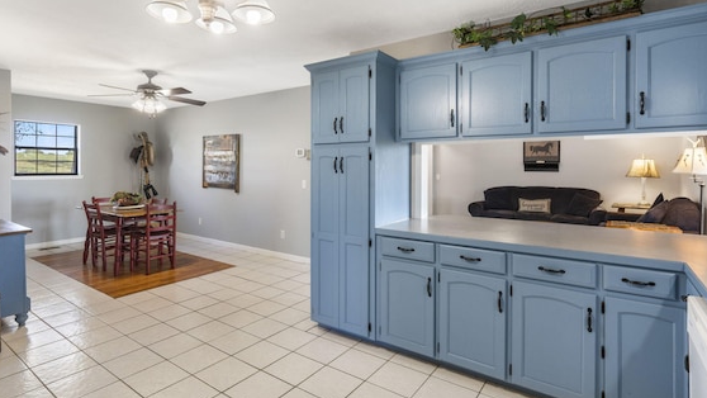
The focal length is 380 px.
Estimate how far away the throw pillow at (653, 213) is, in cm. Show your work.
Edges: (643, 222), (666, 201)
True size ≈ 34.2 cm
Apparent size = √((666 - 643)² + (222 - 201)²) = 31 px
Distance from the camera = focal length · true size / apparent size = 380 · 34.2 / 31 = 419.2 cm
